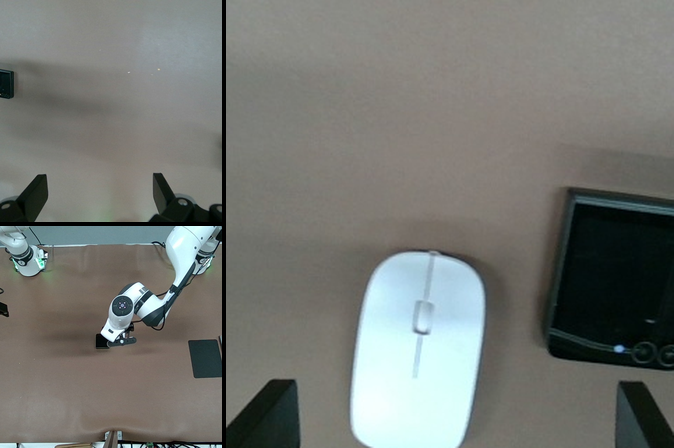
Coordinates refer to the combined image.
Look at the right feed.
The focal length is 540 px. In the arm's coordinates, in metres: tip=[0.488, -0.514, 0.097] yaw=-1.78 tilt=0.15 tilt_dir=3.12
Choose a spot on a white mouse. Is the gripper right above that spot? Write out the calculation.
White mouse: at (419, 352)
Going straight down, the gripper lands at: (462, 301)
Offset right in the picture ≈ -0.021 m
Offset up in the picture ≈ -0.023 m
Picture right, in the arm's axes = (cos(yaw), sin(yaw)) = (cos(-1.78), sin(-1.78)) = (-0.208, -0.978)
Picture up, in the arm's axes = (-sin(yaw), cos(yaw)) = (0.978, -0.208)
Move = offset right · picture right + offset up · picture up = -0.021 · (-0.208, -0.978) + (-0.023) · (0.978, -0.208) = (-0.018, 0.025) m
Target = tip + move = (0.488, -0.514) + (-0.018, 0.025) = (0.470, -0.489) m
Length of the move = √((-0.018)² + 0.025²) = 0.031 m
Lined up (within 0.02 m)? 0.031 ≥ 0.02, so no
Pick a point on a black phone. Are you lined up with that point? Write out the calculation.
Black phone: at (632, 278)
Going straight down, the gripper lands at: (462, 301)
Offset right in the picture ≈ 0.079 m
Offset up in the picture ≈ 0.007 m
Picture right, in the arm's axes = (cos(yaw), sin(yaw)) = (cos(-1.78), sin(-1.78)) = (-0.208, -0.978)
Picture up, in the arm's axes = (-sin(yaw), cos(yaw)) = (0.978, -0.208)
Move = offset right · picture right + offset up · picture up = 0.079 · (-0.208, -0.978) + 0.007 · (0.978, -0.208) = (-0.010, -0.079) m
Target = tip + move = (0.488, -0.514) + (-0.010, -0.079) = (0.478, -0.593) m
Length of the move = √((-0.010)² + (-0.079)²) = 0.080 m
Lined up (within 0.02 m)? 0.080 ≥ 0.02, so no
